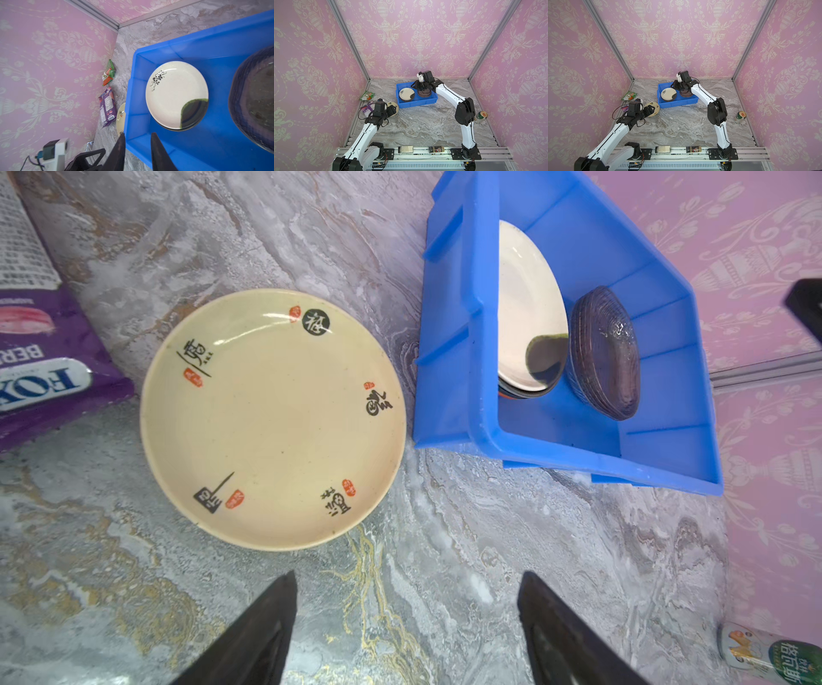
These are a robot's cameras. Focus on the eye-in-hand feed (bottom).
Prompt: is the camera less than 10 centimetres away from the blue bin @ (448, 349)
Response: No

Prompt: how far between the blue bin @ (448, 349) and the cream plate @ (270, 418)
In cm, please. Just the number.
Response: 12.5

Prompt: Depth reading at the spot at pixel (122, 367) (cm)? Just the number.
Response: 15.5

Prompt: Please compute the straight-line distance between the spot at pixel (539, 254) and the spot at pixel (122, 367). In cm, please. Just the number.
Response: 34.7

